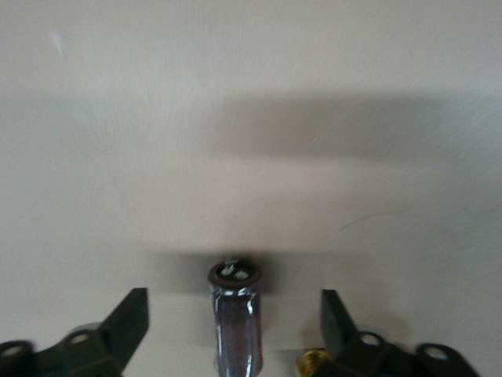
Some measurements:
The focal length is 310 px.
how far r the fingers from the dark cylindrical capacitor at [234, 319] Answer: Approx. 0.7 cm
